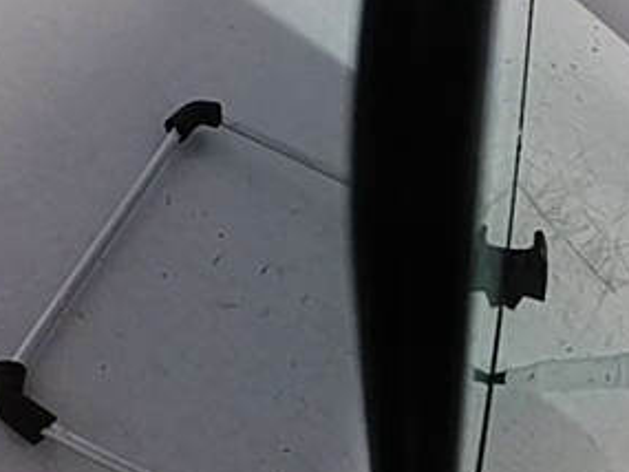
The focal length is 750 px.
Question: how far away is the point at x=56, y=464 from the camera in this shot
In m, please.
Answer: 0.205 m

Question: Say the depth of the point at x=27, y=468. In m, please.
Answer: 0.200 m

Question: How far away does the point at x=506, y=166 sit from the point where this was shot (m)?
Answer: 0.397 m

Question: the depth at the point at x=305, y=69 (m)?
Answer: 0.377 m

